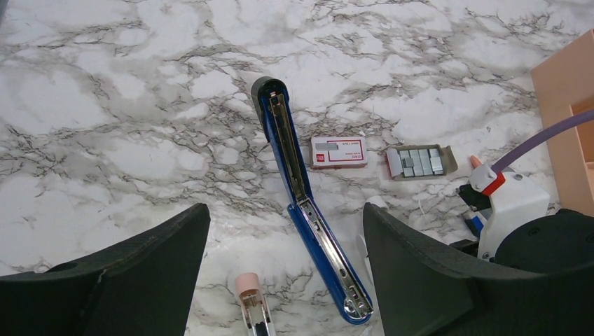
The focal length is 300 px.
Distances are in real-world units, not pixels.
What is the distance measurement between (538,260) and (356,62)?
335 millimetres

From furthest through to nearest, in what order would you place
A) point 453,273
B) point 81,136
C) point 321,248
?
point 81,136
point 321,248
point 453,273

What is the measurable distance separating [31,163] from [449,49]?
564 millimetres

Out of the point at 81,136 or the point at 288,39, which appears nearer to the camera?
the point at 81,136

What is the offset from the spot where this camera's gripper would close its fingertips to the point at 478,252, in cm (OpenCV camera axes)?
(15.4, 4.7, 9.7)

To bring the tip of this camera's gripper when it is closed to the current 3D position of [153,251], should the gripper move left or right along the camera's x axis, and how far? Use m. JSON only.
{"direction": "left", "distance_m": 0.036}

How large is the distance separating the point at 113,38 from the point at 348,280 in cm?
41.7

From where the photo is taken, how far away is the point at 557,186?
41.0cm

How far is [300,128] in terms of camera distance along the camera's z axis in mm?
387

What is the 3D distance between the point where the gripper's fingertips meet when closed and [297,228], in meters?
0.207

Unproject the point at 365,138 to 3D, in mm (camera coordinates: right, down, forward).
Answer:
(86, -43, 395)

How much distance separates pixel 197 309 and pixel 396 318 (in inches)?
10.92

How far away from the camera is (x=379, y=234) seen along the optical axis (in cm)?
11.9

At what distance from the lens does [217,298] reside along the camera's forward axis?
0.324m

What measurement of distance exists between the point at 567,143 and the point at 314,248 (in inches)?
14.36

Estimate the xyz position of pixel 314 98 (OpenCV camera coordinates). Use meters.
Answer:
(0.019, -0.097, 0.401)

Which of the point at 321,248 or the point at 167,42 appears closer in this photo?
the point at 321,248

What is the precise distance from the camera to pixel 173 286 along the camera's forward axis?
10.5cm

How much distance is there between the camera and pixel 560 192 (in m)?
0.406

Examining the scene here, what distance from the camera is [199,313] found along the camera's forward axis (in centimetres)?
31.8

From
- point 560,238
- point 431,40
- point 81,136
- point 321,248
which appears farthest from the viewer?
point 431,40

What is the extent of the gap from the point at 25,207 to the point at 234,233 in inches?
8.86

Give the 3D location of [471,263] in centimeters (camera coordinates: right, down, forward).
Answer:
(4.3, 2.3, 7.6)

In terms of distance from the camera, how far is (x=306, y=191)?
0.328 metres

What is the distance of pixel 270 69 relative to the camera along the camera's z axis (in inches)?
15.93

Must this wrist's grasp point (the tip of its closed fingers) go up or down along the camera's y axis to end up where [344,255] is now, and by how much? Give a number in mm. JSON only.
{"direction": "down", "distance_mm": 71}

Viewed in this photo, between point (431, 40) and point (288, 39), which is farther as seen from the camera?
point (431, 40)
